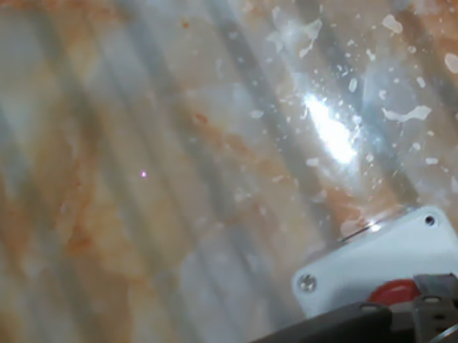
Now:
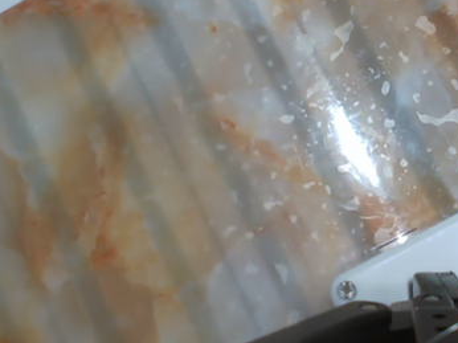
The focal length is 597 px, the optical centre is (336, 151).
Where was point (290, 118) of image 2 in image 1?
[260, 113]
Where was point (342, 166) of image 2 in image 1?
[310, 160]
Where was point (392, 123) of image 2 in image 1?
[359, 120]
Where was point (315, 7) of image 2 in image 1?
[285, 4]
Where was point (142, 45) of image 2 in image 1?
[116, 40]
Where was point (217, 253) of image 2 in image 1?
[189, 243]
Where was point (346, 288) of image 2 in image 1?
[306, 280]
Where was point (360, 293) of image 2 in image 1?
[320, 285]
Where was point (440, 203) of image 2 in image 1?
[403, 197]
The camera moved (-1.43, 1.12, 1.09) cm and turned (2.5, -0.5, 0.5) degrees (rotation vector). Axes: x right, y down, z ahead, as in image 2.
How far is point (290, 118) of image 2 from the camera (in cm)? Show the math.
Match in image 1: (260, 113)
Lens distortion: small
With the camera's turn undone = (260, 113) rotated by (-2.5, 0.5, -0.5) degrees = (265, 140)
Shift in x = 265 − 290 = -25 px
Pixels from centre = 265 − 336 = -71 px
Depth = (focal length × move right − pixels from centre × move ahead) / shift = (597 × (-1.43) − (-71) × 1.09) / (-25) = (-853.71 − (-77.39)) / (-25) = -776.32 / (-25) = 31.1 cm
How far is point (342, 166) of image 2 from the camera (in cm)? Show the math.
Match in image 1: (310, 160)
Lens distortion: small
With the camera's turn undone = (310, 160) rotated by (-2.5, 0.5, -0.5) degrees = (315, 186)
Shift in x = 315 − 342 = -27 px
Pixels from centre = 315 − 336 = -21 px
Depth = (focal length × move right − pixels from centre × move ahead) / shift = (597 × (-1.43) − (-21) × 1.09) / (-27) = (-853.71 − (-22.89)) / (-27) = -830.82 / (-27) = 30.8 cm
